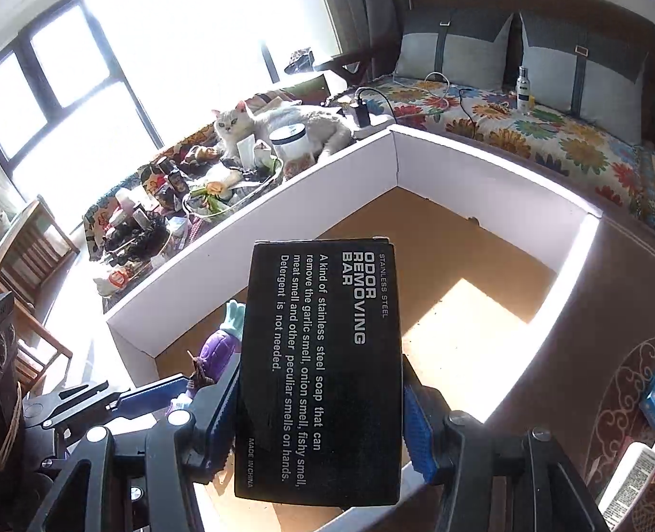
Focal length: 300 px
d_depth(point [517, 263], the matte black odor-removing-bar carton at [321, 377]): 0.20m
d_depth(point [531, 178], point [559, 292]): 0.09m
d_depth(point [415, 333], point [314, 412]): 0.18m
